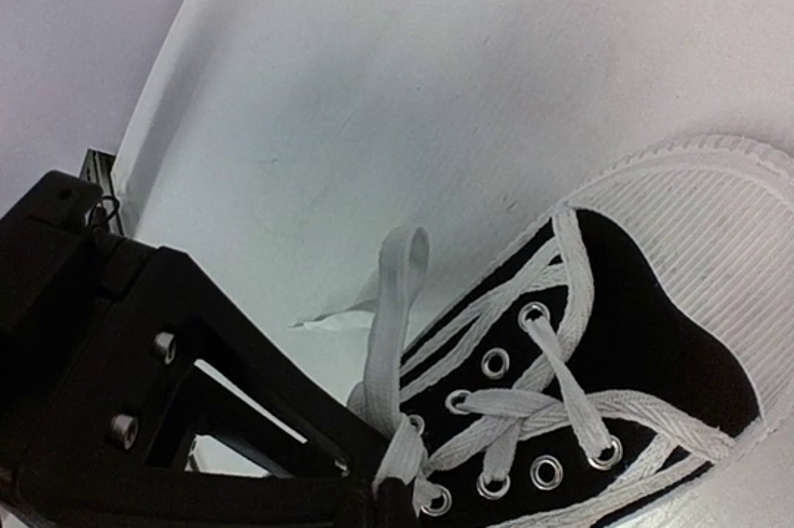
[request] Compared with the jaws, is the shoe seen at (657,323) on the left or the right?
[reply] Right.
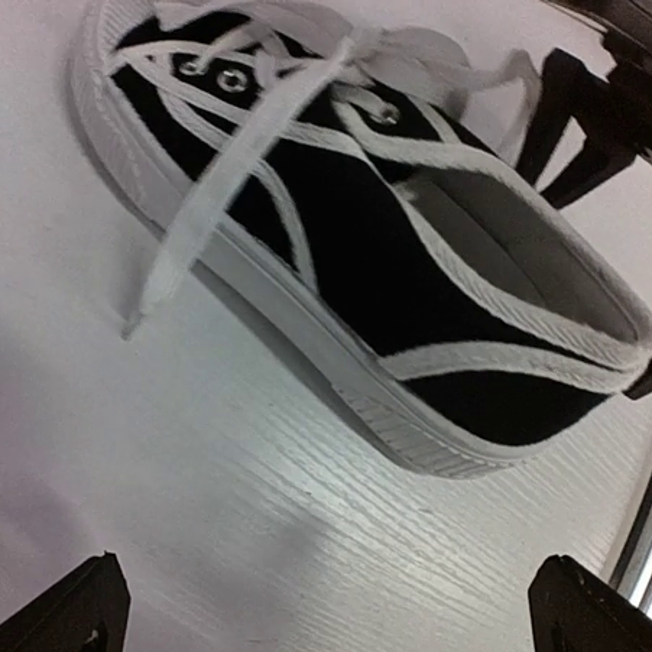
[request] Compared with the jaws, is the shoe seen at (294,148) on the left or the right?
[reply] Left.
